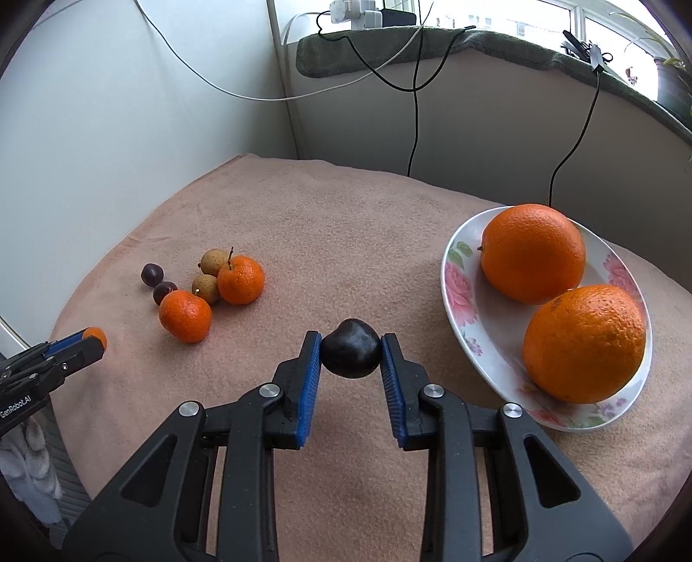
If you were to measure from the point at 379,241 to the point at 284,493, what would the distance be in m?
0.197

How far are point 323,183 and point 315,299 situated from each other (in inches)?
6.47

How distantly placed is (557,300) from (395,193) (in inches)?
7.88

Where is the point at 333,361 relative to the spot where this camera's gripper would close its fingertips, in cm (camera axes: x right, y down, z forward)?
(-0.7, 0.2, -1.8)

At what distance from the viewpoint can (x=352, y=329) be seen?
11.7cm

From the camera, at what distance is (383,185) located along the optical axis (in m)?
0.280

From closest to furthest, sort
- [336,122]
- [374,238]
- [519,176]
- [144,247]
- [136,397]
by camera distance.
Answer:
[136,397]
[374,238]
[144,247]
[519,176]
[336,122]

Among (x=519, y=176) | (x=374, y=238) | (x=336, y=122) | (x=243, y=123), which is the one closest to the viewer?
(x=374, y=238)

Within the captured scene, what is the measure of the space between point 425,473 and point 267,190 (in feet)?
1.040

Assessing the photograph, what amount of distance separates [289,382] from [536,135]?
1.332 feet

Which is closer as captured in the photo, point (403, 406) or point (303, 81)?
point (403, 406)

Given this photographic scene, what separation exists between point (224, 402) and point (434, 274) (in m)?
0.168

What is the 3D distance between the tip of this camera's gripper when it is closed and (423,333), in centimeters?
5.6

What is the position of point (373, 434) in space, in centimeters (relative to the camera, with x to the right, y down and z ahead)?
(1.3, 8.4, 12.0)

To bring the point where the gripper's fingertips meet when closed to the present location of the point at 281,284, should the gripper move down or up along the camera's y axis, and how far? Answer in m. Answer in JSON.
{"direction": "up", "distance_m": 0.028}

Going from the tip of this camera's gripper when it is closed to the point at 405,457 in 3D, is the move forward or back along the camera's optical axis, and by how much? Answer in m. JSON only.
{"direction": "back", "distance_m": 0.020}

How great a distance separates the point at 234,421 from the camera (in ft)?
0.201

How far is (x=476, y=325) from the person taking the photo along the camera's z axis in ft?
0.444

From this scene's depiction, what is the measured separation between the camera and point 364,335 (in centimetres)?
11.5

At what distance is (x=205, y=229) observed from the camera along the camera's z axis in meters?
0.269

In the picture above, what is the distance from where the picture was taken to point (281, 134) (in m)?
0.480

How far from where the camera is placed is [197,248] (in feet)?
0.809

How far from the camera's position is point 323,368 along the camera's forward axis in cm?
15.1

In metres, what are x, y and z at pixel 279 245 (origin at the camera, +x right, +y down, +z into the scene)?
(-0.062, -0.025, 0.234)

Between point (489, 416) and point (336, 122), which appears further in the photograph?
point (336, 122)

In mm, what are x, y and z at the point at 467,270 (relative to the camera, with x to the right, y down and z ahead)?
(79, -2, 162)

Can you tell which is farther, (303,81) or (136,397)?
(303,81)
